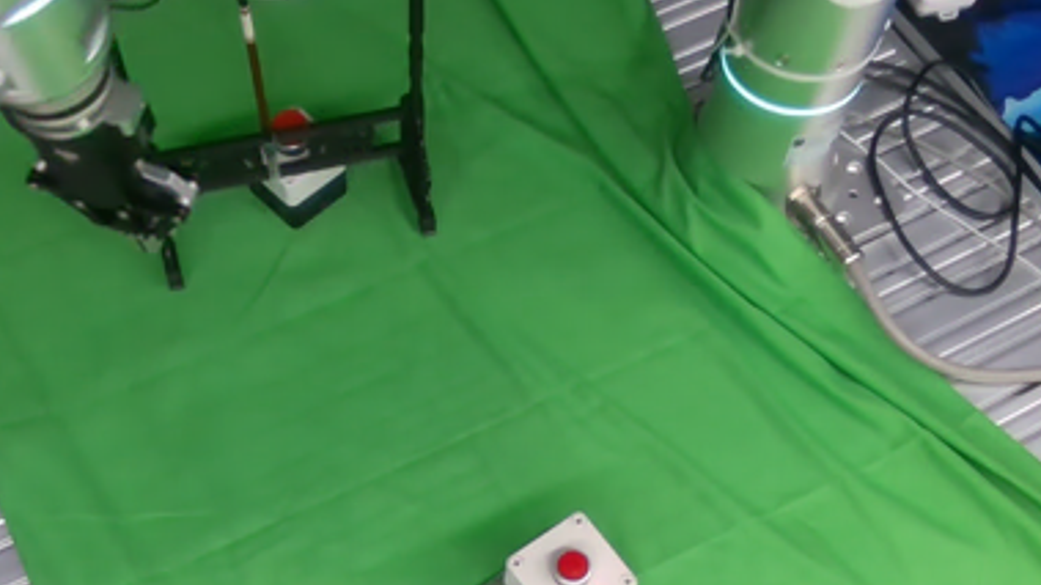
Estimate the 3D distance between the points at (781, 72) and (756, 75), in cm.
2.5
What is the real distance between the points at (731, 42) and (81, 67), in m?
0.586
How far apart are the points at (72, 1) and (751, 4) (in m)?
0.571
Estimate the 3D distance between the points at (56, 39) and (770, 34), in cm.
58.6
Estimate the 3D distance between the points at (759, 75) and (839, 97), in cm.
7.3
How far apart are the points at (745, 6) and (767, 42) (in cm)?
3.5
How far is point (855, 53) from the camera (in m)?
1.027
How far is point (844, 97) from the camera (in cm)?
108.3
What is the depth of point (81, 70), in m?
0.711
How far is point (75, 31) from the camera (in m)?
0.688
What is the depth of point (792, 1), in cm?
98.3
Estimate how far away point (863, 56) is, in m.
1.040
